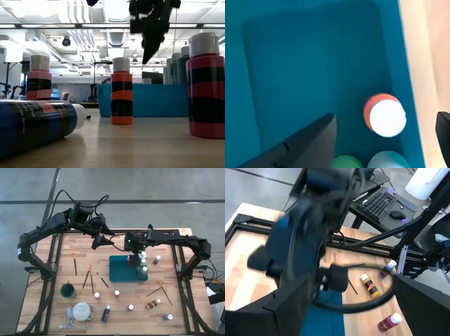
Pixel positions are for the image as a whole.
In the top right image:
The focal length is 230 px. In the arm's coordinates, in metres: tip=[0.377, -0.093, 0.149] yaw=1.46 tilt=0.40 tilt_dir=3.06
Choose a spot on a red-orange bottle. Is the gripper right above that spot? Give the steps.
Red-orange bottle: at (385, 116)
Spot straight below the gripper: (386, 114)
Error right in the picture ≈ -0.001 m
Error up in the picture ≈ -0.001 m
Picture right, in the arm's axes = (cos(yaw), sin(yaw)) = (cos(1.46), sin(1.46)) = (0.111, 0.994)
Picture up, in the arm's axes = (-sin(yaw), cos(yaw)) = (-0.994, 0.111)
Move = error right * picture right + error up * picture up = -0.001 * (0.111, 0.994) + (-0.001) * (-0.994, 0.111) = (0.001, -0.001) m
Target = tip + move = (0.377, -0.093) + (0.001, -0.001) = (0.378, -0.094) m
Distance to move = sqrt(0.001^2 + (-0.001)^2) = 0.001 m
Lined up (within 0.02 m)? 0.001 < 0.02, so yes
